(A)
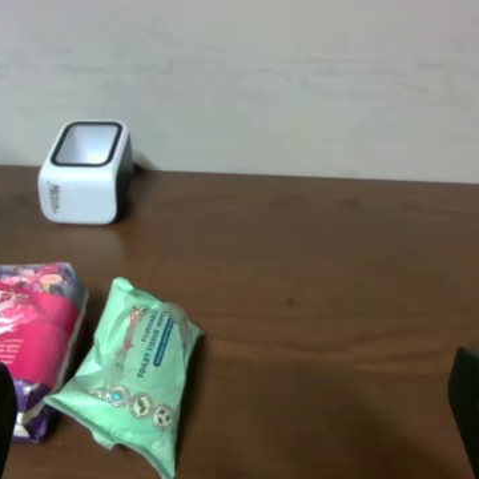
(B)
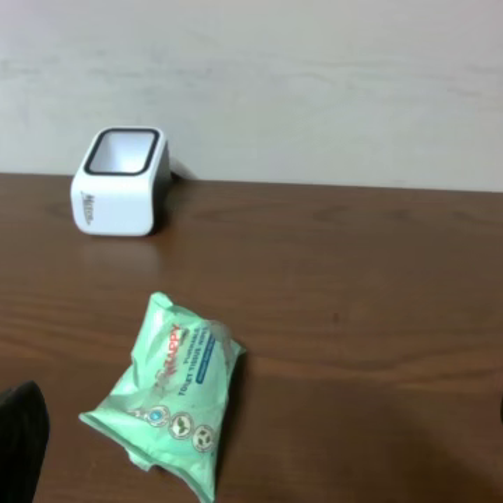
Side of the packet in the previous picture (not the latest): left.
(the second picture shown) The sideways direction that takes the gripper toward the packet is left.
